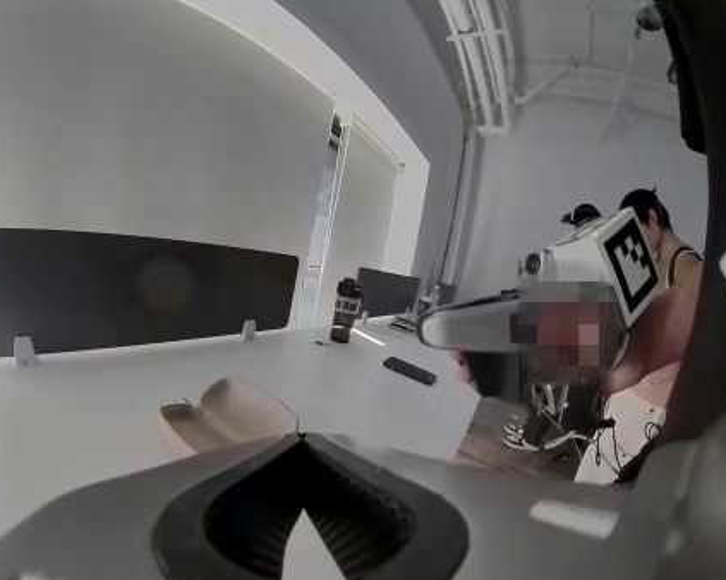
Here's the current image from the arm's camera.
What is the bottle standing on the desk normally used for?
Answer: It is used to hold a drink.
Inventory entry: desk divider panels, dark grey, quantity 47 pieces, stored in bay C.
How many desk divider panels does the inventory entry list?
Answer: 47 pieces
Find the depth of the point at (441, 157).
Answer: The z-distance from the camera to the point at (441, 157) is 2149 millimetres.
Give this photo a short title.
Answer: Gripper's view of an office desk
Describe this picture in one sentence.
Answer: A wrist or gripper camera looks over a white office desk with an open beige case, a dark phone-like object and a bottle on it, while a hand holds a device with a black-and-white square marker and people are in the background.
